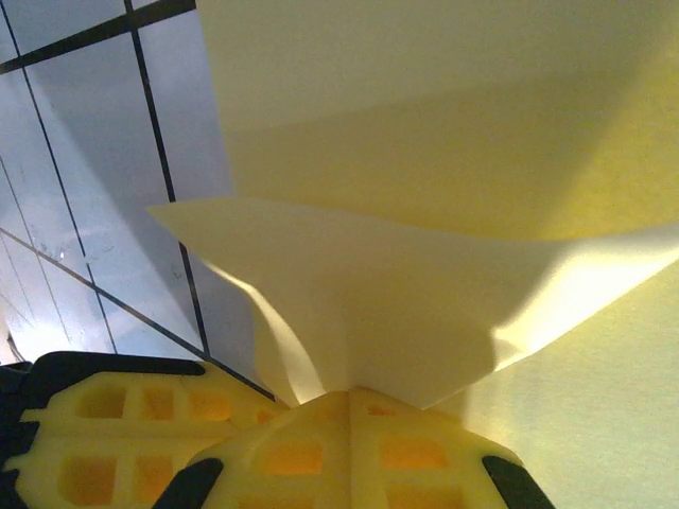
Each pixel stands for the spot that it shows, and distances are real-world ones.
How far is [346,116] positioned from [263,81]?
21mm

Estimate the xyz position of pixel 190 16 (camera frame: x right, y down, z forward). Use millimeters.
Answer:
(-31, -51, 87)

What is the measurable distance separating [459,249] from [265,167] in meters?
0.04

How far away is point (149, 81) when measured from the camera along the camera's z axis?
10.7 cm

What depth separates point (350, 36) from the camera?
0.06m

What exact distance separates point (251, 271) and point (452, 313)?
53mm

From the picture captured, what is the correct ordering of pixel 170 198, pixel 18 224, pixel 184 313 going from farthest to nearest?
pixel 18 224 > pixel 184 313 > pixel 170 198

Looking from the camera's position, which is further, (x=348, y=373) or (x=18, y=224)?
(x=18, y=224)

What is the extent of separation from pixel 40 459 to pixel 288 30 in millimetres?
93

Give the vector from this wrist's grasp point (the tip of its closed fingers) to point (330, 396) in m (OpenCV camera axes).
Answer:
(-0.004, -0.006, -0.007)

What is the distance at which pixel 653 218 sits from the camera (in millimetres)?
46

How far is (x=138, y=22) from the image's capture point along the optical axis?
3.99 inches

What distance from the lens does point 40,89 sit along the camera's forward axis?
162 mm

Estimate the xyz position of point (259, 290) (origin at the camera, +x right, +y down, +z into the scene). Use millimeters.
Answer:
(-20, 8, 103)

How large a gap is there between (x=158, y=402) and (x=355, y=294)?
6.1 cm

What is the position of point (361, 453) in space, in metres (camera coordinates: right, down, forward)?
(0.003, 0.030, 0.064)

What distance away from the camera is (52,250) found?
0.778ft

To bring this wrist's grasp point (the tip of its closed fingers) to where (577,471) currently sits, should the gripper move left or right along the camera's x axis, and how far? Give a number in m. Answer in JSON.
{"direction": "right", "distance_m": 0.034}

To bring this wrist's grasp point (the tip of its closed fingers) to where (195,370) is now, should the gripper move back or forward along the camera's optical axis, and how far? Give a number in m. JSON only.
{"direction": "forward", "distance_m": 0.021}

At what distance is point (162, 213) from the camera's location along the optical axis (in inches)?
4.89

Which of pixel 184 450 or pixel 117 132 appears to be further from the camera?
pixel 117 132

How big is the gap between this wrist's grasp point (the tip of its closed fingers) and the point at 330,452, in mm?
28

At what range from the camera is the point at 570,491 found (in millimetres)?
65

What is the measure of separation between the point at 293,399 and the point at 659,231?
8.9 centimetres

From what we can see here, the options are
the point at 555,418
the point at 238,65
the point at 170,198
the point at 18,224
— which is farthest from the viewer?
the point at 18,224

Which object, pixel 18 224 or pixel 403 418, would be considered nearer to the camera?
pixel 403 418

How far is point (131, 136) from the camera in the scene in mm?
124
